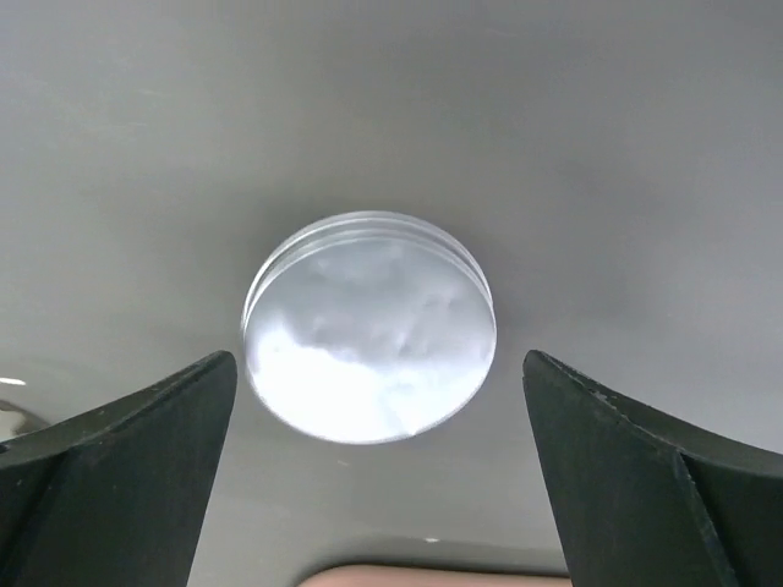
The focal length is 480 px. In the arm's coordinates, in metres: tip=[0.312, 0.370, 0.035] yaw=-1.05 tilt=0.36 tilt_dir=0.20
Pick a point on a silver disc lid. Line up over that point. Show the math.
Silver disc lid: pixel (370, 343)
Spot straight below the gripper: (379, 362)
Offset right in the picture ~ -0.003 m
Offset up in the picture ~ 0.012 m
Picture right, in the arm's axes = (cos(yaw), sin(yaw)) = (cos(-1.05), sin(-1.05)) = (0.498, -0.867)
Picture up, in the arm's axes = (-sin(yaw), cos(yaw)) = (0.867, 0.498)
Move = offset right * picture right + offset up * picture up = -0.003 * (0.498, -0.867) + 0.012 * (0.867, 0.498) = (0.009, 0.009) m
Target = tip + move = (0.312, 0.370) + (0.009, 0.009) = (0.321, 0.379) m
Distance to move = sqrt(0.009**2 + 0.009**2) = 0.013 m
Lined up before moving (within 0.02 m)? 0.013 < 0.02, so yes
